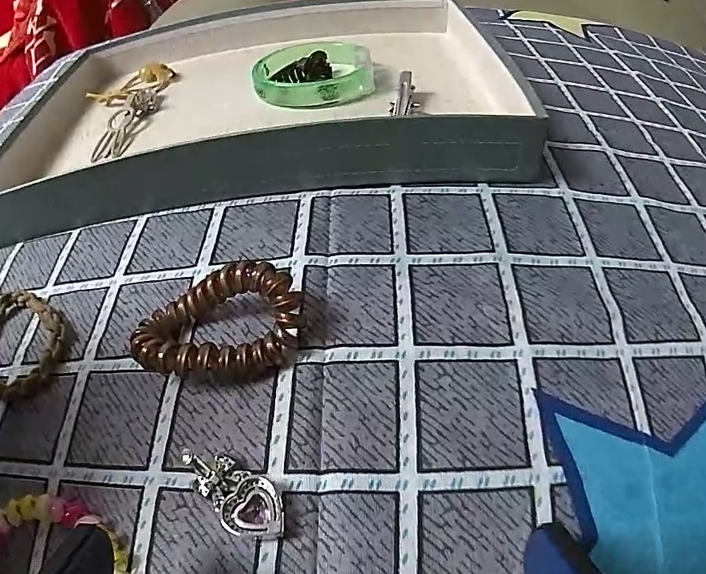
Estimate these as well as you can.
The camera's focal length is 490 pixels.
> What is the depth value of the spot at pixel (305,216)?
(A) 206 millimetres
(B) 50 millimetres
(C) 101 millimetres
(A)
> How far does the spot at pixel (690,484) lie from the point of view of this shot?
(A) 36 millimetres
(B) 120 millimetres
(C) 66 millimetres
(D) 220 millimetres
(B)
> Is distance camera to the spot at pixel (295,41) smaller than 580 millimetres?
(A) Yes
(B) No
(A)
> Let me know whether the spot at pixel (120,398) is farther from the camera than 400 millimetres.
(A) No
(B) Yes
(A)
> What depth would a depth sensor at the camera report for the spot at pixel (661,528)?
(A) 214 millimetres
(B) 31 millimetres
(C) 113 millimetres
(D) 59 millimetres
(C)
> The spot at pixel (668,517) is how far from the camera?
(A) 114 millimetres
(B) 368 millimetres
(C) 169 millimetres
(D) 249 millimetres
(A)
